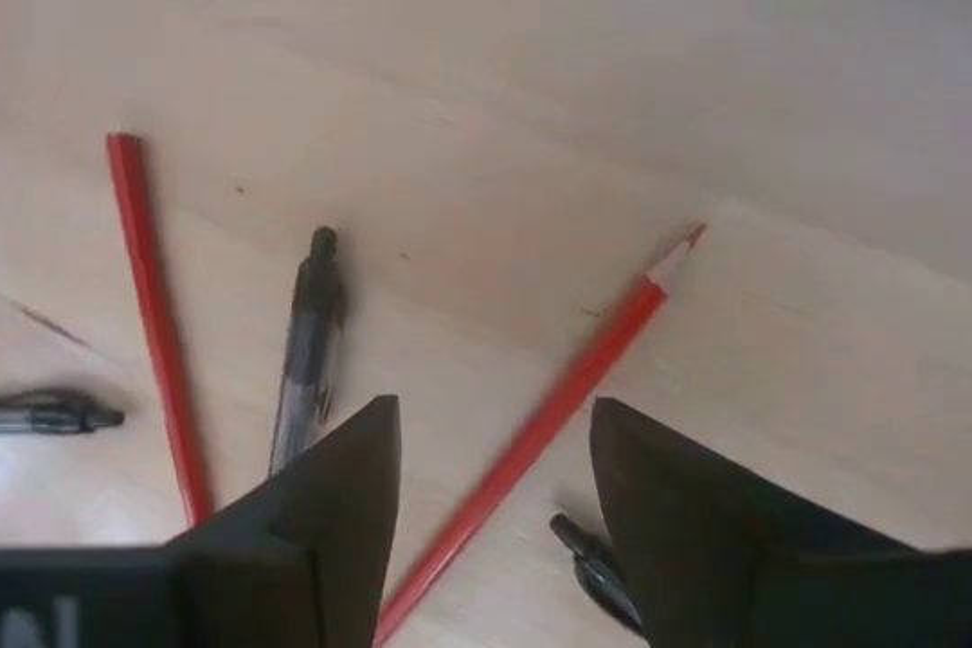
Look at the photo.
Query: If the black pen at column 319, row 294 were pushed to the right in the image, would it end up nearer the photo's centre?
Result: yes
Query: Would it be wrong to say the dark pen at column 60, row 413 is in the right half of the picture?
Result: yes
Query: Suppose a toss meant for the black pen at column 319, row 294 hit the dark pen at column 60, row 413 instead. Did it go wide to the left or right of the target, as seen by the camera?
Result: left
